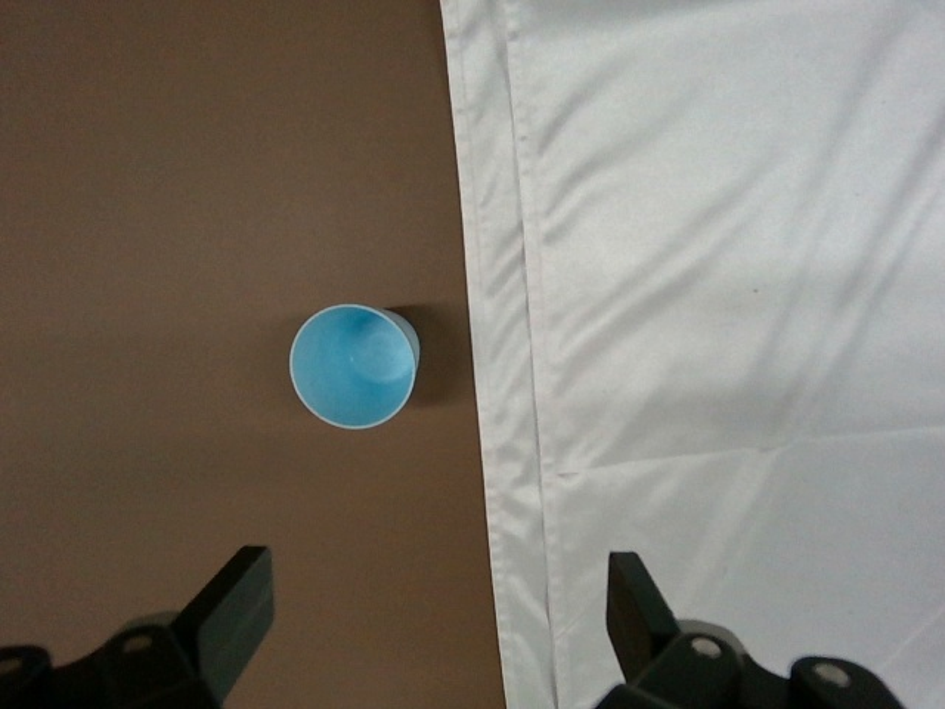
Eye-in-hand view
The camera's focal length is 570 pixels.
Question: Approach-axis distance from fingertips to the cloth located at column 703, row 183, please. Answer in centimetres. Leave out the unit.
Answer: 24

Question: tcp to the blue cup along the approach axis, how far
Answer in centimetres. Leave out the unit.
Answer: 27

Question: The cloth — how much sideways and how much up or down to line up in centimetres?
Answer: right: 17, up: 16

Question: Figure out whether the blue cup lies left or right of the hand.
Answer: left

